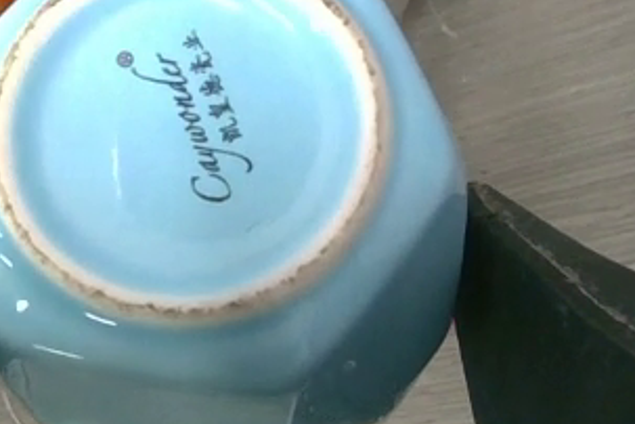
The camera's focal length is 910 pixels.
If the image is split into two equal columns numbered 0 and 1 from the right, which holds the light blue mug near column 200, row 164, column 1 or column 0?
column 1
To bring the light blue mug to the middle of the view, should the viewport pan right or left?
left
